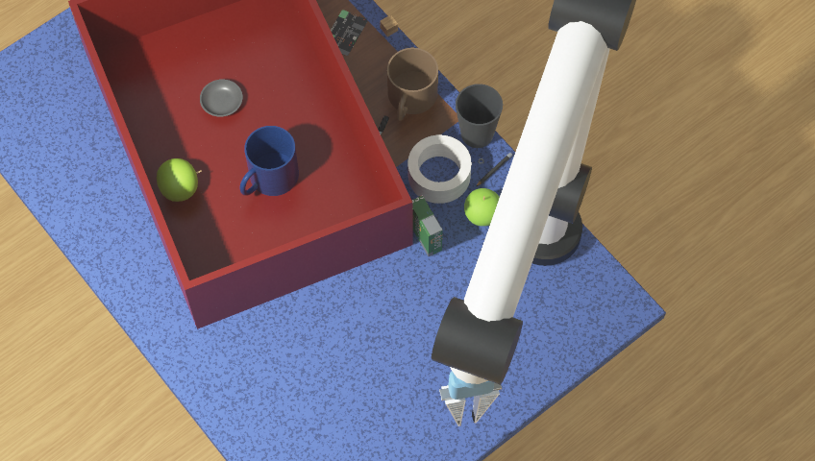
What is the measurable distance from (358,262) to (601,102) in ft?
4.298

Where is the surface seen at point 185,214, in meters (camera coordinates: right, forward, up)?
(-0.391, 2.988, 0.028)

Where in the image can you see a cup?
(478, 113)

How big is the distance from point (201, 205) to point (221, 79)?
257 millimetres

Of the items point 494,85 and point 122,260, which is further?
point 494,85

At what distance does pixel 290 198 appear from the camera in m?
3.000

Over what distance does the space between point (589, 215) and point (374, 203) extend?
3.480 ft

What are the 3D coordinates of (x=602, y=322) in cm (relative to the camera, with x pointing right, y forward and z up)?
(33.2, 289.9, -15.6)

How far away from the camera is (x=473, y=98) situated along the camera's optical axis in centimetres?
300.5

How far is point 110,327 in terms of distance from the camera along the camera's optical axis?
12.566 ft

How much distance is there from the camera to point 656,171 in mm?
3988

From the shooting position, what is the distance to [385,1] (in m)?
4.193

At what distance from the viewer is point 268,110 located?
10.088ft

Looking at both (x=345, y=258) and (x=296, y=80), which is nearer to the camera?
(x=345, y=258)

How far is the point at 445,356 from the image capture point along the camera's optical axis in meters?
2.447

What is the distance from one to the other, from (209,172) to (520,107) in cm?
122.8

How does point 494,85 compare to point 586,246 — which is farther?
point 494,85

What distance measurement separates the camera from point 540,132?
2.456m
